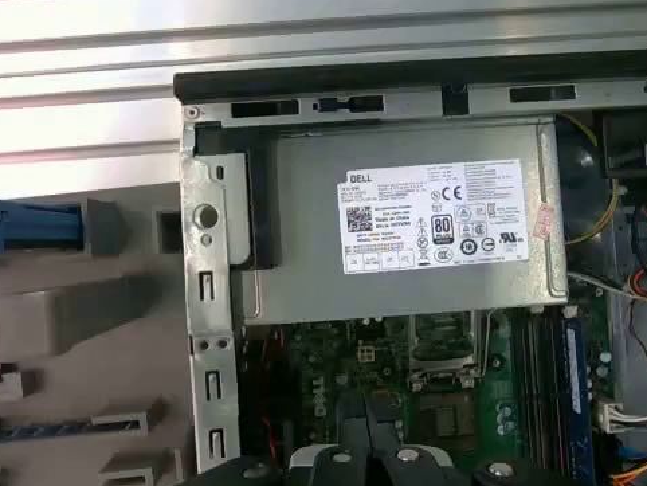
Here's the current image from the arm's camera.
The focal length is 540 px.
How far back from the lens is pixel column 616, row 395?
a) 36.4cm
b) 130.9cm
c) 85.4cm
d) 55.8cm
a) 36.4cm
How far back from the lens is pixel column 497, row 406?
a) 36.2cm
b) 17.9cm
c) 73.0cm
a) 36.2cm
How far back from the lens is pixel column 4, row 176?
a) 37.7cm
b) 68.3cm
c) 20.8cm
a) 37.7cm
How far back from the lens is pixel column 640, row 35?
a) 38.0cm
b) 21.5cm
a) 38.0cm
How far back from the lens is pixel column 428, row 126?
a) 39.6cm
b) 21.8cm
b) 21.8cm
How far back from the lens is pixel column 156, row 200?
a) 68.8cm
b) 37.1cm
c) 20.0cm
b) 37.1cm
